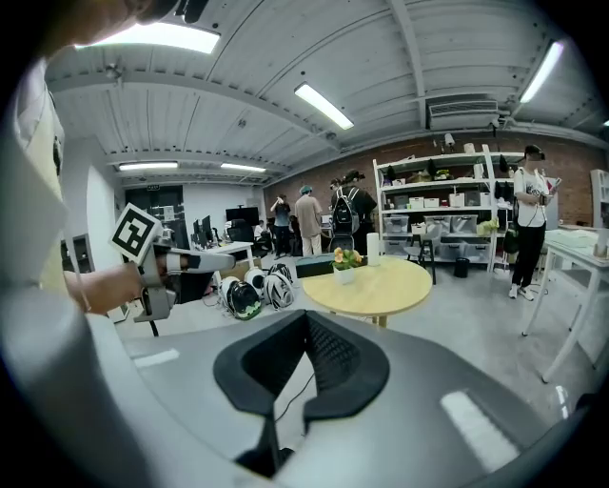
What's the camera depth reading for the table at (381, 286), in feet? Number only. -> 1.7
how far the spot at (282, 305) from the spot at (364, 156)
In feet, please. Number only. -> 11.4
